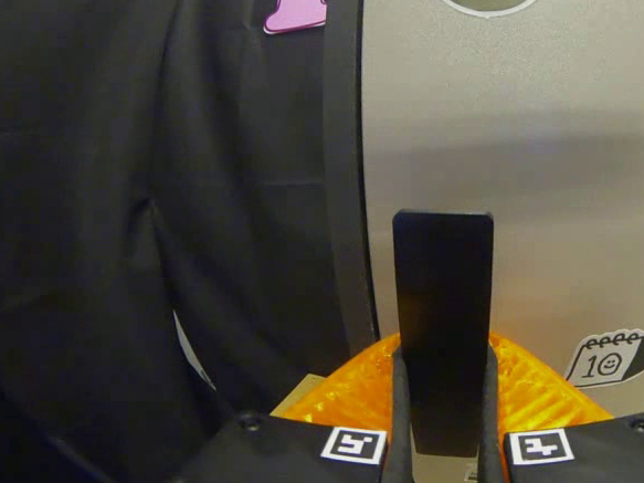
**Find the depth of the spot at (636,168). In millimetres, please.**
The depth is 96 mm.

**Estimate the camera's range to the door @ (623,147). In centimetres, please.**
9.6 cm.

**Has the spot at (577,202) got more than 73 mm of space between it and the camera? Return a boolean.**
True

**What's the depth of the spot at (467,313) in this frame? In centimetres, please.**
About 9.8 cm from the camera.

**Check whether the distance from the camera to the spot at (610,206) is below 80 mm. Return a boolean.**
False

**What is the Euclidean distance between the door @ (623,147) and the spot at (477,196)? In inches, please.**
2.6 in or so.

